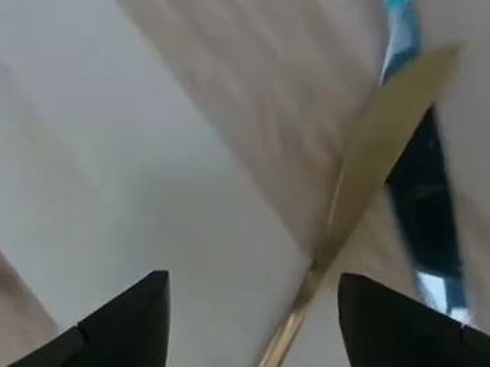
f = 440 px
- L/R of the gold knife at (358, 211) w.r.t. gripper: right
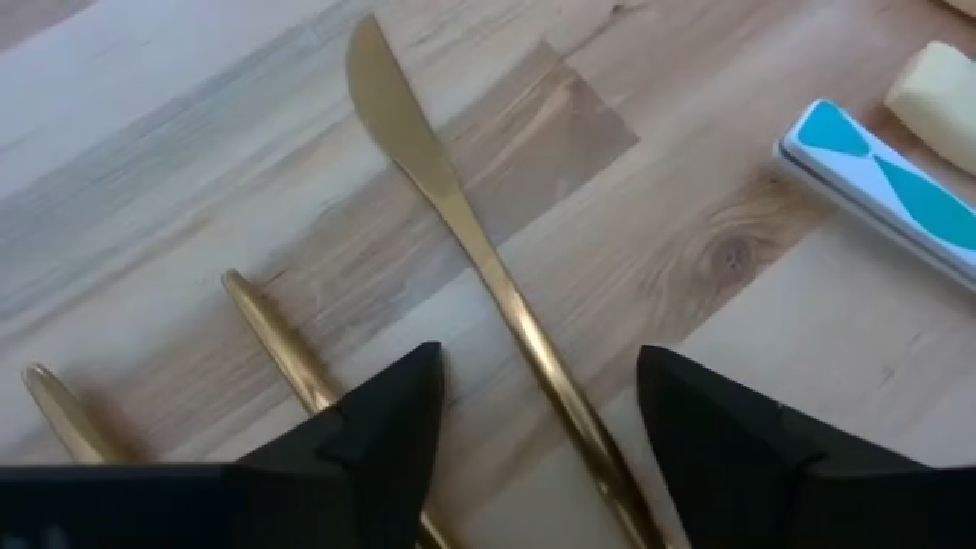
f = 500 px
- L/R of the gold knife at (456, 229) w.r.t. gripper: left
